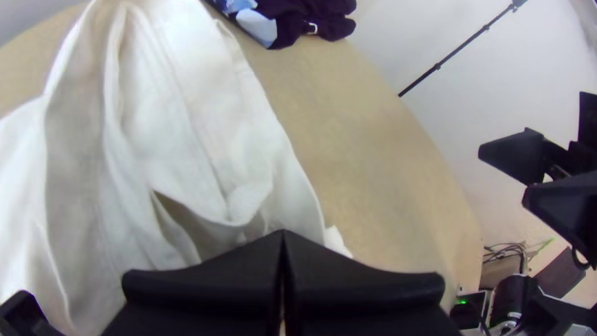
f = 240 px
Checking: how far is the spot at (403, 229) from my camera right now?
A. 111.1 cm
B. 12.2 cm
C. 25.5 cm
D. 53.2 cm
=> C. 25.5 cm
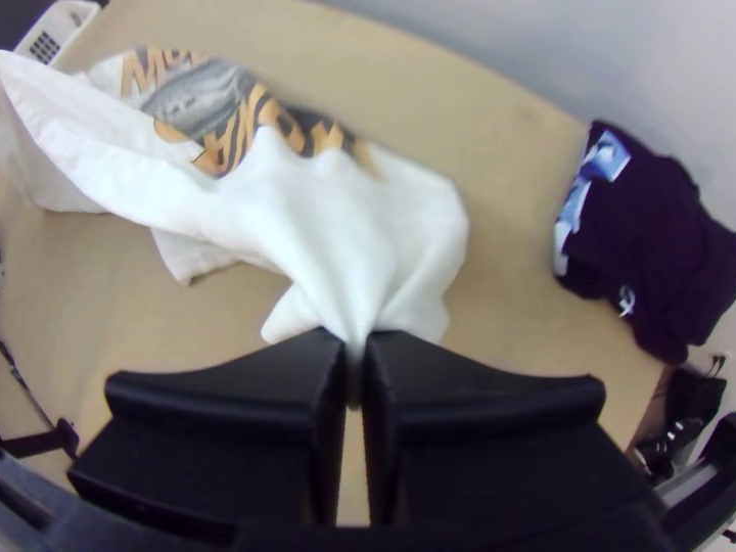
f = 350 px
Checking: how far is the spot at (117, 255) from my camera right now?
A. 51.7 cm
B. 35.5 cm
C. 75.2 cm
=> B. 35.5 cm
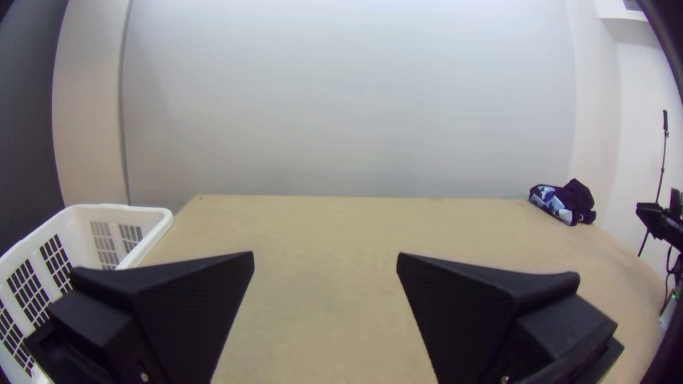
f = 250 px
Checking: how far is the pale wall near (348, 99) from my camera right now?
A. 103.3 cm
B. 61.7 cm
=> B. 61.7 cm
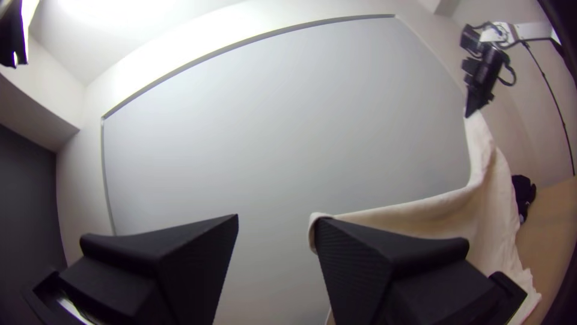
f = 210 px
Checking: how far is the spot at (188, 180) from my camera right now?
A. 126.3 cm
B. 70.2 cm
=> B. 70.2 cm
